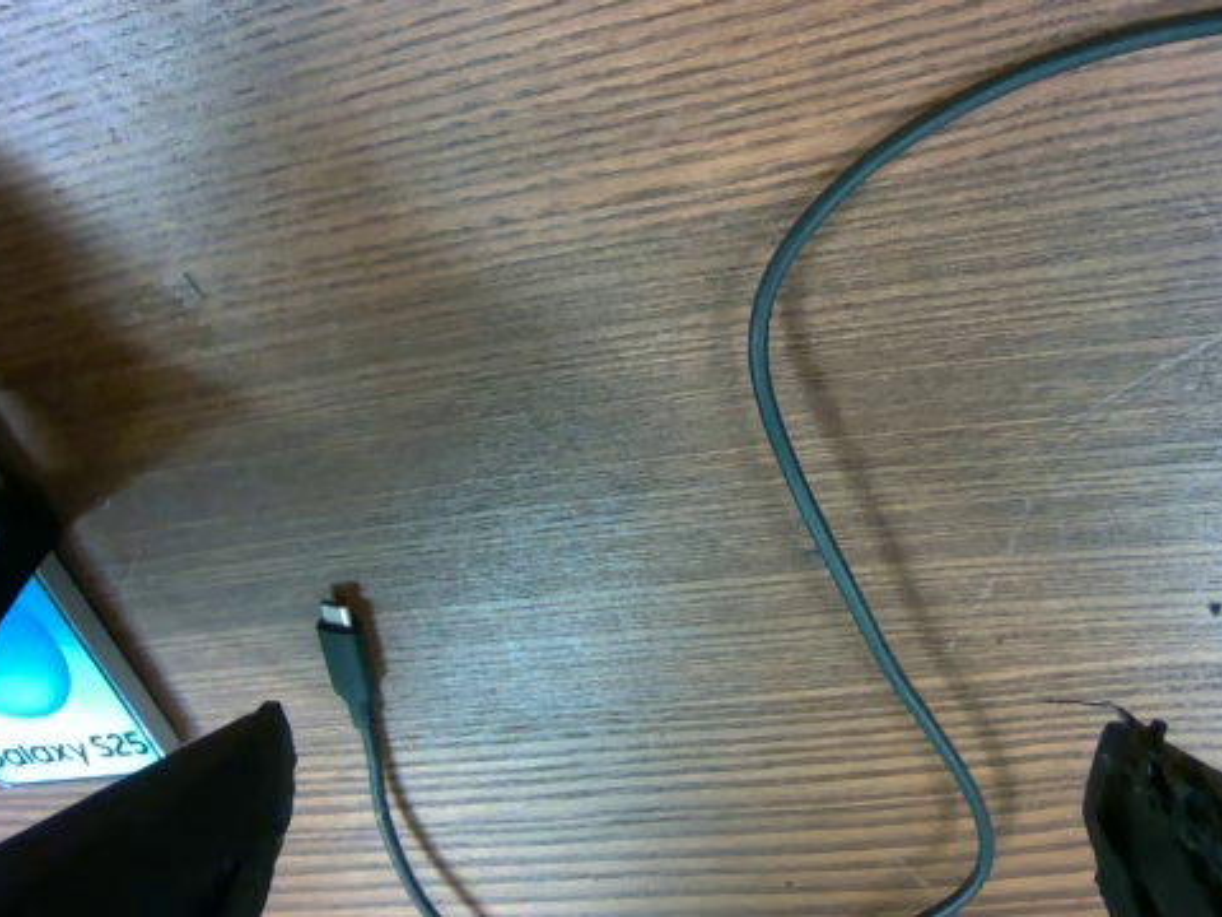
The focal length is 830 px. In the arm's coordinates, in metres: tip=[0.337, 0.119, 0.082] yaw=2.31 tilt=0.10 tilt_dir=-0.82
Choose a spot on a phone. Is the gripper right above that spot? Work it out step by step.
Phone: pixel (57, 717)
Where the gripper would land: (735, 438)
Gap right in the picture ≈ -0.192 m
Gap up in the picture ≈ -0.097 m
Picture right, in the arm's axes = (cos(yaw), sin(yaw)) = (cos(2.31), sin(2.31)) = (-0.674, 0.739)
Picture up, in the arm's axes = (-sin(yaw), cos(yaw)) = (-0.739, -0.674)
Move = gap right * picture right + gap up * picture up = -0.192 * (-0.674, 0.739) + (-0.097) * (-0.739, -0.674) = (0.201, -0.077) m
New position = tip + move = (0.337, 0.119) + (0.201, -0.077) = (0.538, 0.042) m
Distance to move = sqrt(0.201^2 + (-0.077)^2) = 0.215 m
Lined up (within 0.02 m)? 0.215 >= 0.02, so no
